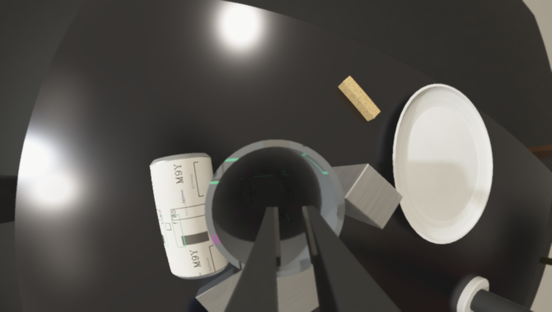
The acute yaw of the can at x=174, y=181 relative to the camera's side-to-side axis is 80 degrees.
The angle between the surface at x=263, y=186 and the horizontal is 0 degrees.
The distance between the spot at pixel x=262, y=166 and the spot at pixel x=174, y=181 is 9 centimeters.
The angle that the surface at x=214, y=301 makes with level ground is 0 degrees.
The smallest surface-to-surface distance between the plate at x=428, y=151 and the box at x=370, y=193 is 5 centimeters.
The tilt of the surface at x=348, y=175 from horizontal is 90 degrees.
